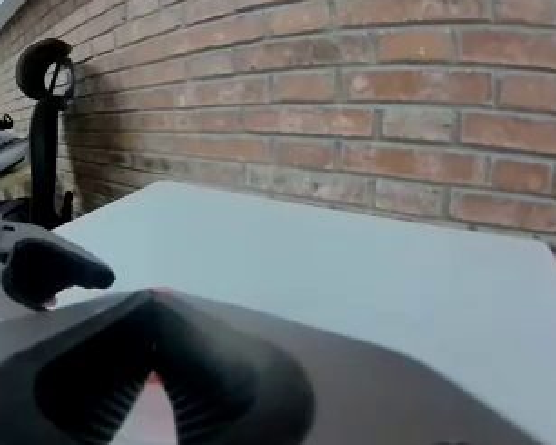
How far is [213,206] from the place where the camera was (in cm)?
53.3

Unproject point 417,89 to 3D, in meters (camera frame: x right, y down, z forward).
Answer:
(0.218, -0.181, 0.389)

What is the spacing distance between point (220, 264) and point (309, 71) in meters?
0.34

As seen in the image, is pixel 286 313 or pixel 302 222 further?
pixel 302 222

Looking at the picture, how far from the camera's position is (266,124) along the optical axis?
49.4 centimetres

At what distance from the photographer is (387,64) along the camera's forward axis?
385 mm

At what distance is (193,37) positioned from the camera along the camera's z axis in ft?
1.48

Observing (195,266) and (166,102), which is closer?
(195,266)

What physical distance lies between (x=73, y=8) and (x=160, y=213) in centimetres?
70.3

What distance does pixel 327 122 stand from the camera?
457mm

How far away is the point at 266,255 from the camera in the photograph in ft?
1.32

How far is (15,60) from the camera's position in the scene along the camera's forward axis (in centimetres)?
68.9

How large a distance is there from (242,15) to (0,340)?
540mm

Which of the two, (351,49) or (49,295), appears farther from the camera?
(351,49)

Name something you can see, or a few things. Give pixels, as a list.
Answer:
- brick wall (466, 26)

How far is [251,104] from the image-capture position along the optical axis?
0.49m

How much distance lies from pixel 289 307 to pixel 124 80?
25.20 inches

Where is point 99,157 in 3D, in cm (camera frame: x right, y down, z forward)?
(-55.3, -19.3, 71.6)
